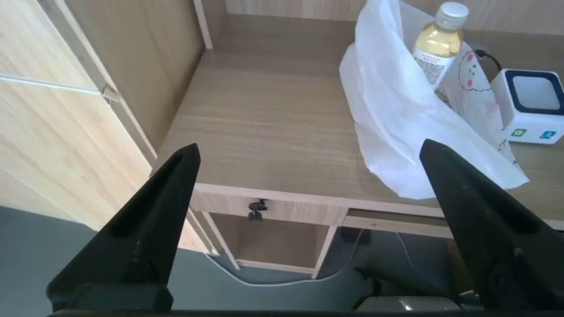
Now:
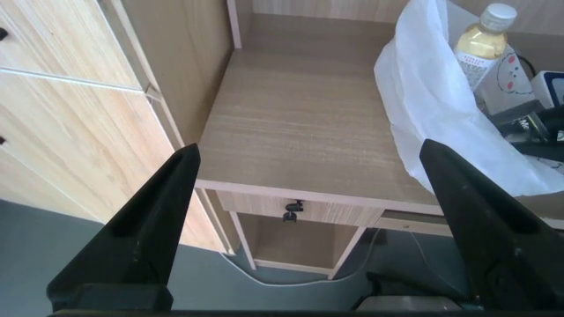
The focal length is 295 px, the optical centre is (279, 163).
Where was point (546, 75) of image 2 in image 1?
[507, 73]
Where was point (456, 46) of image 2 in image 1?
[415, 44]
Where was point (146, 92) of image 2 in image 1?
[103, 93]
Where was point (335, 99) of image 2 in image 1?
[302, 99]
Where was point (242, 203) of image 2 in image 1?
[210, 203]
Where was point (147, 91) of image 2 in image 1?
[104, 91]
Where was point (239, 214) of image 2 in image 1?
[211, 214]
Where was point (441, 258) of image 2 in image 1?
[425, 256]
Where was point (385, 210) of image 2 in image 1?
[349, 209]
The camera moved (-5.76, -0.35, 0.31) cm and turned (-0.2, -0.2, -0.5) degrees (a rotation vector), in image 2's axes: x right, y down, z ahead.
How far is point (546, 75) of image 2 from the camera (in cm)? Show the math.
Same point in image 1: (507, 73)
Lens distortion: small
Corrected for the turn = (507, 73) rotated by (0.2, 0.2, 0.5) degrees = (510, 74)
Shift in x = 510 - 546 = -36 px
Pixels from centre = 510 - 279 = 231 px
Depth = (focal length * move right - pixels from centre * move ahead) / shift = (295 * (-5.76) - 231 * 0.31) / (-36) = (-1699.2 - 71.61) / (-36) = -1770.81 / (-36) = 49.2 cm
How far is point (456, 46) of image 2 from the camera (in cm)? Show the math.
Same point in image 1: (415, 44)
Lens distortion: small
Corrected for the turn = (415, 44) rotated by (0.2, 0.2, 0.5) degrees = (417, 44)
Shift in x = 417 - 456 = -39 px
Pixels from centre = 417 - 279 = 138 px
Depth = (focal length * move right - pixels from centre * move ahead) / shift = (295 * (-5.76) - 138 * 0.31) / (-39) = (-1699.2 - 42.78) / (-39) = -1741.98 / (-39) = 44.7 cm
